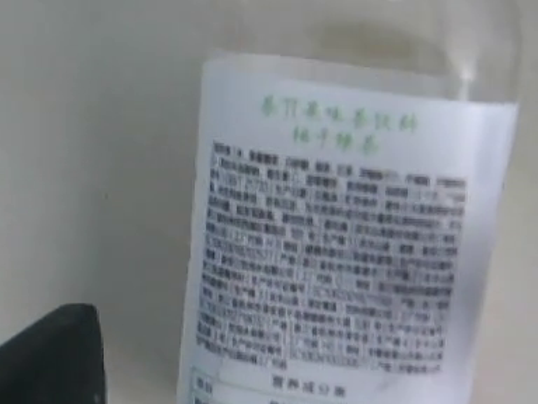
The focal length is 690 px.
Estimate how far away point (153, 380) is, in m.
0.217
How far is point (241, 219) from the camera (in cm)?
11.5
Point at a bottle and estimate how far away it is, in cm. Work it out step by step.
Position in the image: (373, 205)
Edge pixels: (196, 180), (497, 203)
Apparent size = √((497 - 196)² + (203 - 180)²) = 302 px
Real size ≈ 5.2 cm
Depth = focal length · real size / apparent size = 690 · 5.2 / 302 = 11.9 cm
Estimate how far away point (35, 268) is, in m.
0.214
